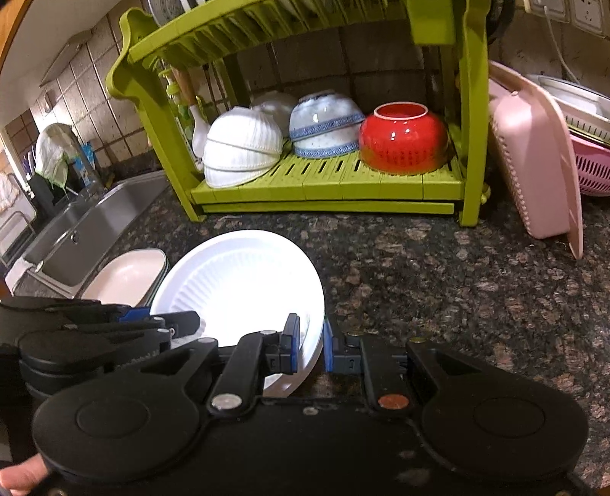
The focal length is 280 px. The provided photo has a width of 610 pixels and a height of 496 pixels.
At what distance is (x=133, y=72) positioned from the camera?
281mm

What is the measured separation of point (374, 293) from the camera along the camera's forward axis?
0.277 meters

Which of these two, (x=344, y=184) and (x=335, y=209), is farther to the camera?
(x=335, y=209)

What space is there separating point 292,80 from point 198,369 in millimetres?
602

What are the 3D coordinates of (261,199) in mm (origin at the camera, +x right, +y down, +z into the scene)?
(-71, -71, 393)

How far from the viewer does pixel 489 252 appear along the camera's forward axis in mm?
275

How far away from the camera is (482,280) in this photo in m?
0.254

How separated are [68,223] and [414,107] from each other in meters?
1.327

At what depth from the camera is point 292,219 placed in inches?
15.74

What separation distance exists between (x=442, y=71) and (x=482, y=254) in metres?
0.314

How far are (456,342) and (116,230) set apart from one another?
103.5 cm

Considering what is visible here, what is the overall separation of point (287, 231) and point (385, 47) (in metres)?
0.399

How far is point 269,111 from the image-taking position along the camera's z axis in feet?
1.524

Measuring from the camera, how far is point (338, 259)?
1.059ft

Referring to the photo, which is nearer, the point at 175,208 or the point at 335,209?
the point at 335,209

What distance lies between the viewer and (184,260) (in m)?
0.190

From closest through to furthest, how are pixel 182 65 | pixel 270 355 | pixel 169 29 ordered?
pixel 270 355, pixel 169 29, pixel 182 65

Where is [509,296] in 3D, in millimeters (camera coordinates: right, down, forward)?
(196, 46, 230)

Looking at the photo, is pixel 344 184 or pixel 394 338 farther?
pixel 344 184

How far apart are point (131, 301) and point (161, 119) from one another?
266mm

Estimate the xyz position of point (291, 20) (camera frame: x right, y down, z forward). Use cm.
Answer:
(-2.5, -28.5, 26.8)

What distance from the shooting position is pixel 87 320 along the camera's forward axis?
0.480ft

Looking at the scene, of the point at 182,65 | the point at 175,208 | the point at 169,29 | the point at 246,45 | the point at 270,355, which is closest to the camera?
the point at 270,355
